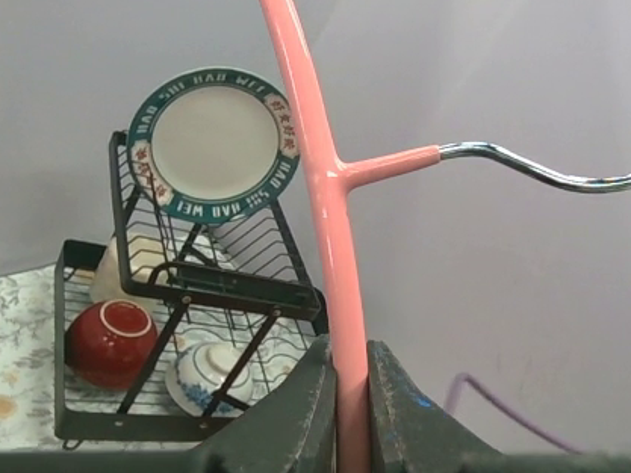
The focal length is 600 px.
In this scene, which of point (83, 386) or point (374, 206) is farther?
point (374, 206)

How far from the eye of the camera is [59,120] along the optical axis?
0.733 meters

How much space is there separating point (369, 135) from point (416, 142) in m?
0.081

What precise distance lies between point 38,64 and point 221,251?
0.513m

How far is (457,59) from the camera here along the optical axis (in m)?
0.824

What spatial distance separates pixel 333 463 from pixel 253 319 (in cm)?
85.5

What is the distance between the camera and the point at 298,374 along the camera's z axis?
0.369ft

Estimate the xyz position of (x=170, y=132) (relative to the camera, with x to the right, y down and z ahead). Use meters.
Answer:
(-0.161, -0.116, 0.688)

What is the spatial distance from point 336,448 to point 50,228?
2.651ft

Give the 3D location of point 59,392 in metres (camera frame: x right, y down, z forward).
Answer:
(-0.271, 0.166, 0.637)

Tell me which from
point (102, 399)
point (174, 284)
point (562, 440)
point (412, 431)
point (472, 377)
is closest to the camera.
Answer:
point (412, 431)

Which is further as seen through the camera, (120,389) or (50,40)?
(120,389)

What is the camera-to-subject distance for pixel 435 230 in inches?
34.72

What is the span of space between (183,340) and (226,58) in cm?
40.1

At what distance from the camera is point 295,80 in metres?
0.130

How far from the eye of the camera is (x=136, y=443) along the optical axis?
27.05 inches

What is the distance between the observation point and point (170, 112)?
67.1 cm

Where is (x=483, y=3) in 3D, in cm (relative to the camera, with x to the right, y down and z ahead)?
(22.3, -30.8, 79.2)

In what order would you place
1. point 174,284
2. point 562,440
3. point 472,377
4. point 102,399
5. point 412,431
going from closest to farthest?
point 412,431
point 174,284
point 102,399
point 562,440
point 472,377

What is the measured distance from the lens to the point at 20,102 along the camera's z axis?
683 mm

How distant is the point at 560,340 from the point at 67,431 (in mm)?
625

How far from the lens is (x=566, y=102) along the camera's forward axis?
0.743 metres
